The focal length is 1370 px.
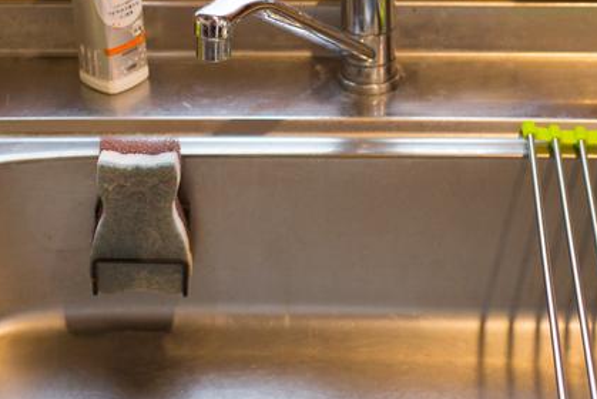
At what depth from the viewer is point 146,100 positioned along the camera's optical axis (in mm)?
1316

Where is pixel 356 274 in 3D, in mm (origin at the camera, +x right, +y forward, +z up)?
(56, 1300, -71)

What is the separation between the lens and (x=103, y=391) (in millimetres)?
1252

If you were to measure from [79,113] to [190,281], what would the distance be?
189 mm

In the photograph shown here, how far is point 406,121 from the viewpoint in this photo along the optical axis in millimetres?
1260

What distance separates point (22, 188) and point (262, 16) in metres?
0.28

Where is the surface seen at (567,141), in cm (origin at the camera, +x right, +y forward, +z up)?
(24, 122, 5)

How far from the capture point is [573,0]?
1351mm

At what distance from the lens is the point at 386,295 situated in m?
1.31

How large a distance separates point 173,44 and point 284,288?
280 millimetres

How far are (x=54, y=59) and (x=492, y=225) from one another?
1.57 feet

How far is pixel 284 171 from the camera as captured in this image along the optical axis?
4.09ft

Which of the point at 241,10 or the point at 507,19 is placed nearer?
the point at 241,10

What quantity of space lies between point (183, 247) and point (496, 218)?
0.29m

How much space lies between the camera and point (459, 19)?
1361mm

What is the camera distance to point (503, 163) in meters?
1.23

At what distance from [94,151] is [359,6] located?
0.91 feet

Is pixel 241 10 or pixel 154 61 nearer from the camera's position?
pixel 241 10

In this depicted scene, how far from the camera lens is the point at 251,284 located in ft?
4.27

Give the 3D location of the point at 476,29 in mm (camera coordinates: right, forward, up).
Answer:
(180, 1365, 172)
